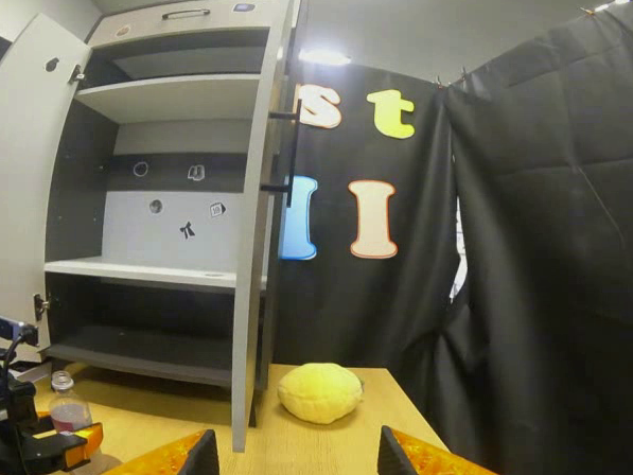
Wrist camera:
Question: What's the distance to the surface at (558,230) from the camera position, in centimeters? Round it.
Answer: 68 cm.

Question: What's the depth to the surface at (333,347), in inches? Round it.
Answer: 42 in.

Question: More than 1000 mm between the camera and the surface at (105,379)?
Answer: No.

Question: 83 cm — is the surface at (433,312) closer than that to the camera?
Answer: No.

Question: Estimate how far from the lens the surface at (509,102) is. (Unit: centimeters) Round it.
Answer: 86 cm.

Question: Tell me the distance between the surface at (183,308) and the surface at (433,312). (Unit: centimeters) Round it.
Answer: 82 cm.

